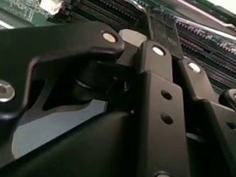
i need the depth for point (189, 2)
Tell me briefly.
142 millimetres or so.
For this photo, is point (160, 175) or point (89, 90) closer to the camera? Answer in a sentence.
It looks like point (160, 175) is nearer.
Tell me how far into the scene point (130, 139) sits, measured from the camera. Tell me briefly.
Roughly 83 millimetres from the viewpoint.
Is the distance from the camera to point (48, 107) greater than the distance to point (212, 9)?
no
how far away is point (142, 89) from the camera in this shot
Tell me briefly.
Depth: 96 millimetres.
